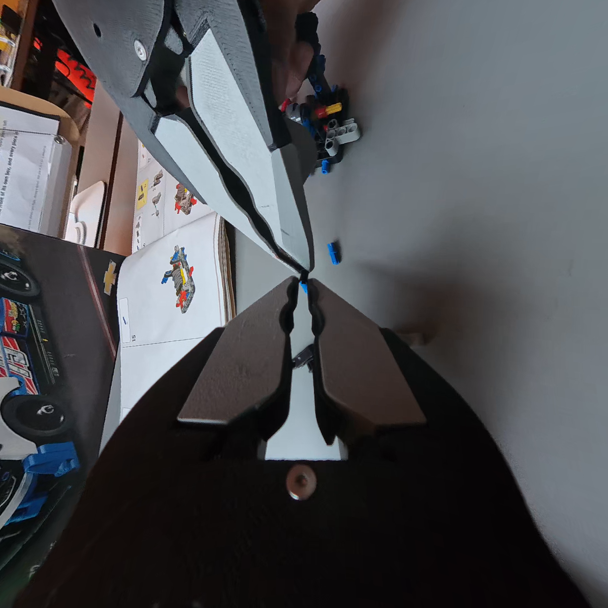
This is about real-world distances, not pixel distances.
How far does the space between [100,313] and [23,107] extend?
0.329m

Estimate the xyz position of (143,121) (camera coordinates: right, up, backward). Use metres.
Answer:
(-0.079, 0.090, -0.126)

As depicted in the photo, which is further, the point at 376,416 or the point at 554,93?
the point at 554,93

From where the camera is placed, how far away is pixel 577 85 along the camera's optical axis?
12.7cm

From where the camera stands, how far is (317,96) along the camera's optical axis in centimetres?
18.4

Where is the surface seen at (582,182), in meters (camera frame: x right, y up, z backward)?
(0.132, 0.058, -0.121)

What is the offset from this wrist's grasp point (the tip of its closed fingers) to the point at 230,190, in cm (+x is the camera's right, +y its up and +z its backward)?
(-3.7, 4.3, 2.3)

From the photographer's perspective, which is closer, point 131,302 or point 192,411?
point 192,411

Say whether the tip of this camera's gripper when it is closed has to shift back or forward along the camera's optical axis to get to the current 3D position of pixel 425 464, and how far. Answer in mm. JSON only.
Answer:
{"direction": "back", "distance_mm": 96}

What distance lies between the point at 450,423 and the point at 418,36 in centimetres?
24.6

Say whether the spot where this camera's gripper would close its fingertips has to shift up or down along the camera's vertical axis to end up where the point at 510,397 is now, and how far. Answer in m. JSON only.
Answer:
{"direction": "down", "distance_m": 0.060}

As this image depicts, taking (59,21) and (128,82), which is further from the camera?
(59,21)

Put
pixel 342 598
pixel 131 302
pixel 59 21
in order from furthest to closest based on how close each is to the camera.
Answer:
pixel 59 21, pixel 131 302, pixel 342 598

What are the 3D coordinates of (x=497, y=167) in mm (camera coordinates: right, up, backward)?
(107, 75, -140)

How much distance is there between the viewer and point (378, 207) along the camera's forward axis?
0.571 ft

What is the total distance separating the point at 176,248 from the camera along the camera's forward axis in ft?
0.928

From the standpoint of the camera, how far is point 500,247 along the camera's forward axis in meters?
0.135

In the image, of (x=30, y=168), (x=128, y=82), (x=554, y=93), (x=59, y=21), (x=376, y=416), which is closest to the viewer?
(x=376, y=416)

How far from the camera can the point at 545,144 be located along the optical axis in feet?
0.428

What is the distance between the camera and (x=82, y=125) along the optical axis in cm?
279.3

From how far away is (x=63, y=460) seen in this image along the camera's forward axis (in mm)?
297

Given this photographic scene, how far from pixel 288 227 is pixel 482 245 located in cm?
10.5

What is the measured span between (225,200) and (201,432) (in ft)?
0.371

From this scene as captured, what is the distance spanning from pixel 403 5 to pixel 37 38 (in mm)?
2213

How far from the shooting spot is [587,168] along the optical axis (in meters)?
0.121

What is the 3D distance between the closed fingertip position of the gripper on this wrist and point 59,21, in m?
2.308

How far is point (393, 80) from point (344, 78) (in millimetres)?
45
